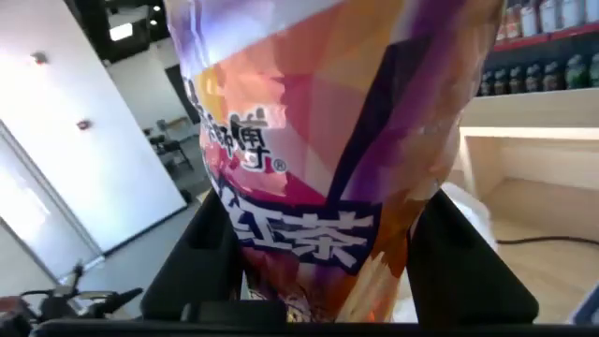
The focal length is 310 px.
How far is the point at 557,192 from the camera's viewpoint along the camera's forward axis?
522mm

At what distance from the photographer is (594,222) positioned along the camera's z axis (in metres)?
0.444

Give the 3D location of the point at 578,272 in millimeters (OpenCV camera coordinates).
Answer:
(365, 134, 391)

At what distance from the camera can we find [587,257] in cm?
40.2

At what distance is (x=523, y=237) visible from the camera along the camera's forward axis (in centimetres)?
47.6

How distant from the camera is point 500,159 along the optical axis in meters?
0.589

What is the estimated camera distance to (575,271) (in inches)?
15.50

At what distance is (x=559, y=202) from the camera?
0.501 m

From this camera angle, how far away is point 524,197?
1.788 ft

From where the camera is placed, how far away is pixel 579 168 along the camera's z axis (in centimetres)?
49.5

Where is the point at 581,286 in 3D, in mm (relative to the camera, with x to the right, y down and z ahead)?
(355, 147, 377)
